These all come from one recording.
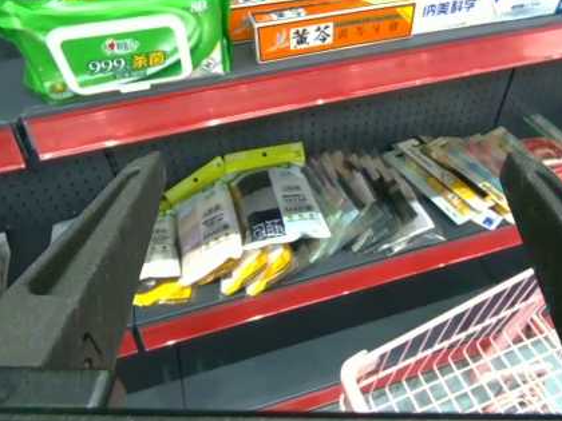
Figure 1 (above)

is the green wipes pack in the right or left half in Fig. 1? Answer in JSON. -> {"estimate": "left"}
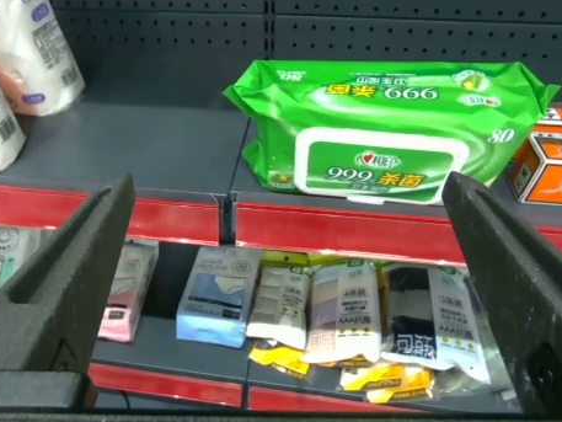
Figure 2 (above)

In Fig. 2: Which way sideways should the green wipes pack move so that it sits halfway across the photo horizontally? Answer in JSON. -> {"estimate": "left"}
